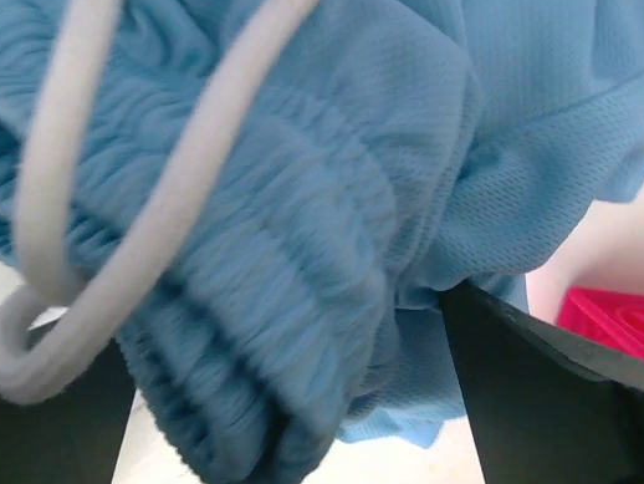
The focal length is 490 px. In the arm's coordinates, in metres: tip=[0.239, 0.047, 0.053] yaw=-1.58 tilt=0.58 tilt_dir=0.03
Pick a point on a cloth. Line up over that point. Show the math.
Cloth: at (543, 91)
Where the gripper would land: (297, 289)
Gap right in the image ≈ 0.059 m
Gap up in the image ≈ 0.060 m
Image right, in the arm's axes = (cos(yaw), sin(yaw)) = (cos(-1.58), sin(-1.58)) = (-0.009, -1.000)
Image up, in the arm's axes = (-sin(yaw), cos(yaw)) = (1.000, -0.009)
Move = gap right × image right + gap up × image up = 0.059 × (-0.009, -1.000) + 0.060 × (1.000, -0.009) = (0.059, -0.060) m
New position = tip + move = (0.239, 0.047) + (0.059, -0.060) = (0.298, -0.013) m
Length of the move = √(0.059² + (-0.060)²) = 0.084 m
Lined up already (within 0.02 m)? 0.084 ≥ 0.02, so no
